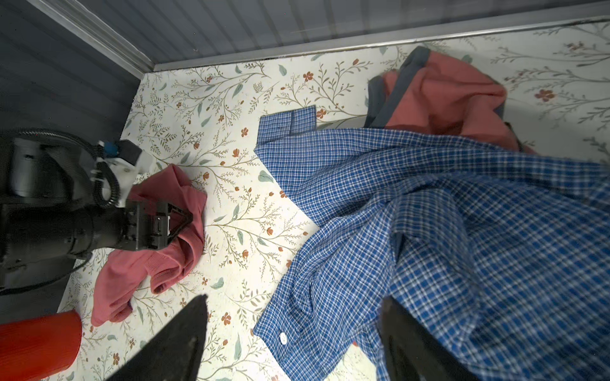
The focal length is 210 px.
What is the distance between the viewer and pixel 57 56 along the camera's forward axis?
0.468 metres

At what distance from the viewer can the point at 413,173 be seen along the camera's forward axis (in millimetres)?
213

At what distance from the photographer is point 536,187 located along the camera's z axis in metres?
0.137

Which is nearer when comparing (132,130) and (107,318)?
(107,318)

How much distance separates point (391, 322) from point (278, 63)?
0.416 meters

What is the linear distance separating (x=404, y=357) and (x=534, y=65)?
349 millimetres

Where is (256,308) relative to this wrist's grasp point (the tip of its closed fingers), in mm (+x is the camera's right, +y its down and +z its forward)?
(-55, 116, 216)

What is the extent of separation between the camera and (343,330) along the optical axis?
0.217 meters

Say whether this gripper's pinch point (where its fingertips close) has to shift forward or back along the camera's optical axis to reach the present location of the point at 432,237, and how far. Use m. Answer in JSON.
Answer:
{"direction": "forward", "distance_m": 0.028}

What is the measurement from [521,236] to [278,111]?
1.093 ft

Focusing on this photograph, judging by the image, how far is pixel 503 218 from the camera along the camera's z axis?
6.30 inches

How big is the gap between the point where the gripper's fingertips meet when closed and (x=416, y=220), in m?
0.091

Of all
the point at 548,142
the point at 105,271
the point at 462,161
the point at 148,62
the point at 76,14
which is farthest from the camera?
the point at 148,62

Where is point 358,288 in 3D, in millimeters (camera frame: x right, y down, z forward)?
(60, 92, 204)

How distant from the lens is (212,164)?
40.7cm

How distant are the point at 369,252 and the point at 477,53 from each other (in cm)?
28.5

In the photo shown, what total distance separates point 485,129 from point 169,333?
0.860ft

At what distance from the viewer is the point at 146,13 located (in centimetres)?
44.4

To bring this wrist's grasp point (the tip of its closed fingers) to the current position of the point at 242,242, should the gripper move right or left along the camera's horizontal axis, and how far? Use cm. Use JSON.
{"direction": "left", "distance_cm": 8.4}

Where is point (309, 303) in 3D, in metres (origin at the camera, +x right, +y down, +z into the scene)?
(0.018, 0.134, 0.261)

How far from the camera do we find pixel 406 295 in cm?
14.0

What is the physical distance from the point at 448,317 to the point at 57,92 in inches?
29.82

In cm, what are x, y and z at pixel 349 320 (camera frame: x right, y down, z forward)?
(5.4, 12.4, 20.9)

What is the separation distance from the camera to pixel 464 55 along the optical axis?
28.1 cm

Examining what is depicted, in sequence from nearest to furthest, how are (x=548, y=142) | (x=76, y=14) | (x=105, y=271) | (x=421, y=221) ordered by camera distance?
(x=421, y=221) < (x=548, y=142) < (x=105, y=271) < (x=76, y=14)

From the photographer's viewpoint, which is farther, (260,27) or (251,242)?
(260,27)
